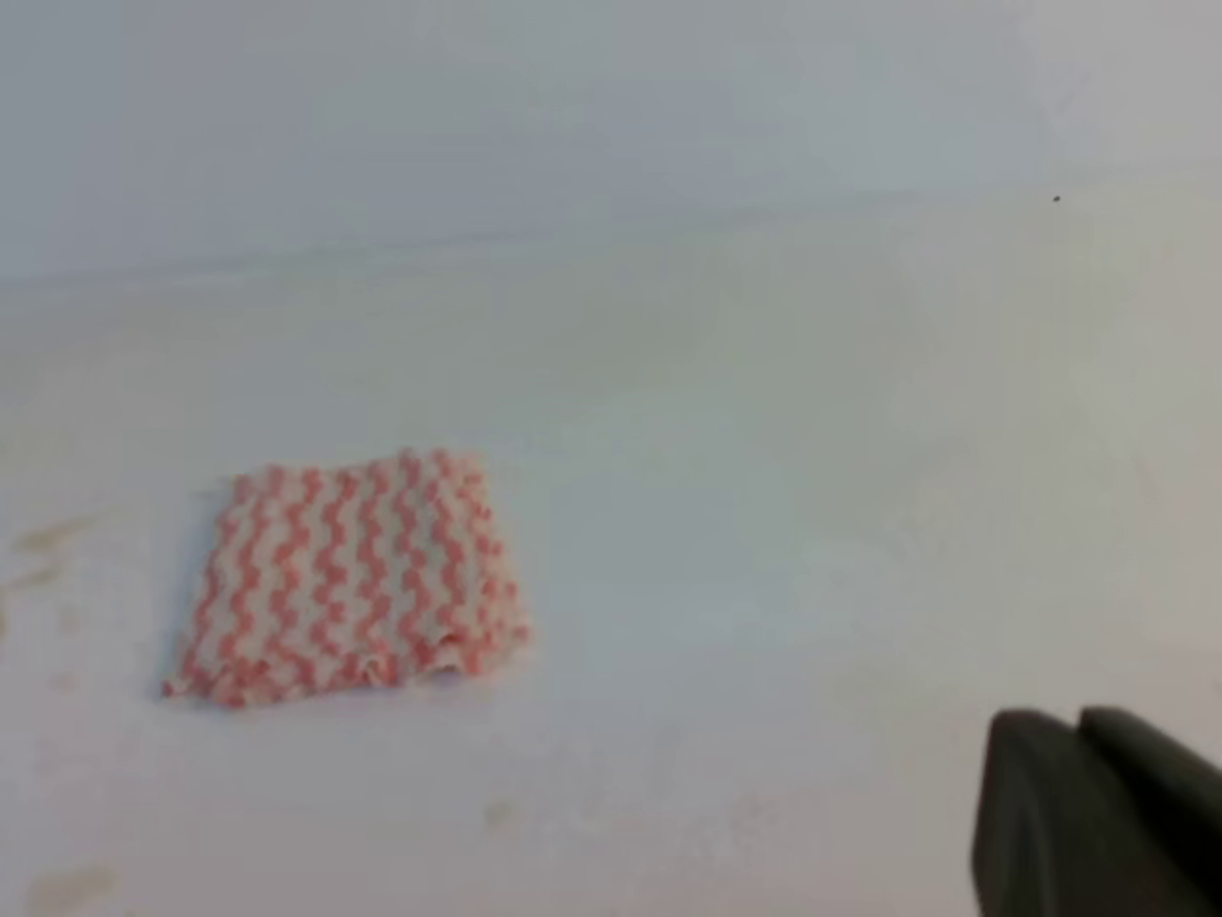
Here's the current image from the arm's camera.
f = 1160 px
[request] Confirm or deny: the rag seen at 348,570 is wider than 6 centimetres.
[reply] Yes
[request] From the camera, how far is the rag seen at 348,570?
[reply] 37.2 centimetres
